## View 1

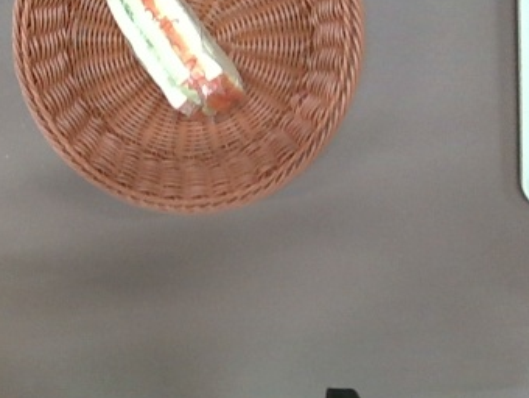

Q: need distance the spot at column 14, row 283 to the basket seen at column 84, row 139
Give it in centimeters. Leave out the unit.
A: 19
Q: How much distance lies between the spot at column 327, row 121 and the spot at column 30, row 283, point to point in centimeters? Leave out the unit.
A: 35
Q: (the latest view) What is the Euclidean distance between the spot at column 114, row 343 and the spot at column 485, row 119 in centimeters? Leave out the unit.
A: 44
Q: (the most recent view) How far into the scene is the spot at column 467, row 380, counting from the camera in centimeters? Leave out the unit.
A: 69
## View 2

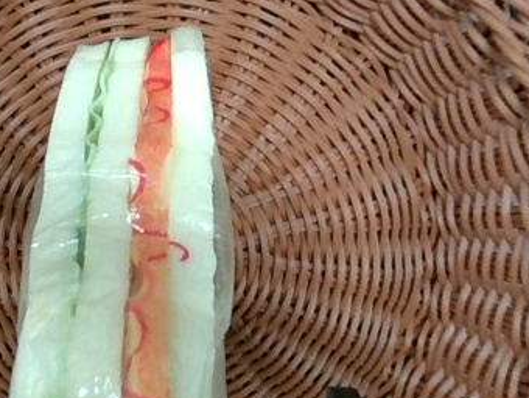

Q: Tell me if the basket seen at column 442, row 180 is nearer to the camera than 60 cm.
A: yes
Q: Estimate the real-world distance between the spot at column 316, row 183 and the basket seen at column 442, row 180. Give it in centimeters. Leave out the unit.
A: 5
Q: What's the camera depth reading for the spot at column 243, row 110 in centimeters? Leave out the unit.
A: 23
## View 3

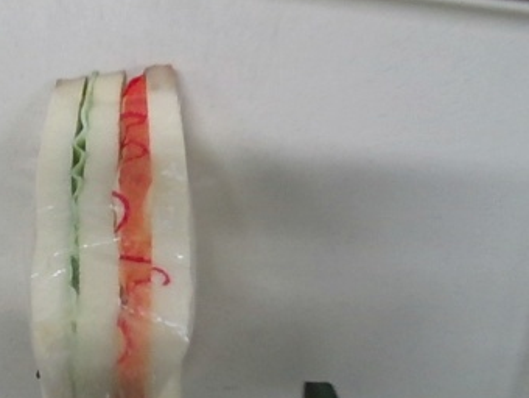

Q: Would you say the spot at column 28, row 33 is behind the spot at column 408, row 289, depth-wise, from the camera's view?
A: no
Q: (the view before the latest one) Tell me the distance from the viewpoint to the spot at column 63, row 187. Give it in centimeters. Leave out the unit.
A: 16
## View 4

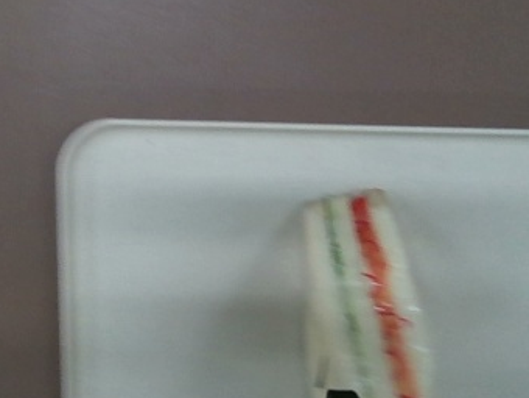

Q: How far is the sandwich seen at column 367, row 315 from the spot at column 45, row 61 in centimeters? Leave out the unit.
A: 24
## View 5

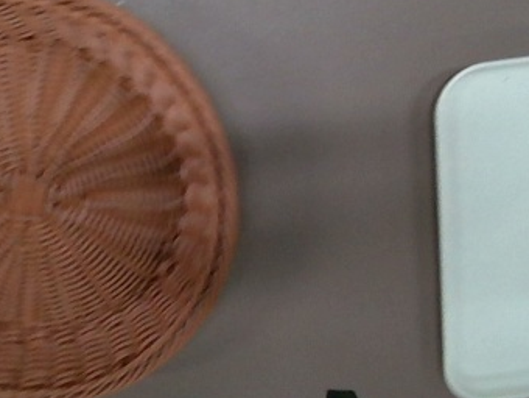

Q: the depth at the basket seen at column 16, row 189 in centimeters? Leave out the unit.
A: 42
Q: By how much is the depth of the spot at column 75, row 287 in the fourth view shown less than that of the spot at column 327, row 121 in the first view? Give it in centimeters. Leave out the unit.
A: 16
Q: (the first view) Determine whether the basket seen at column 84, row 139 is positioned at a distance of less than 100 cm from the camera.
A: yes
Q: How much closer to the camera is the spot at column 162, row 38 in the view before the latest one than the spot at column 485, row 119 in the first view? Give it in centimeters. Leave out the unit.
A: 24
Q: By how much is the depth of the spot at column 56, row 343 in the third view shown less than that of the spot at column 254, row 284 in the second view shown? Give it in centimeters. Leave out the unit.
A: 8
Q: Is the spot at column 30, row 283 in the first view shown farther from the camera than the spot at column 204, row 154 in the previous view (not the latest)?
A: yes
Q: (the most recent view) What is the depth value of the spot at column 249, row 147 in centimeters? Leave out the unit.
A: 44
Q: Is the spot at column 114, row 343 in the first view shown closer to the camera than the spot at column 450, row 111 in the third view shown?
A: no
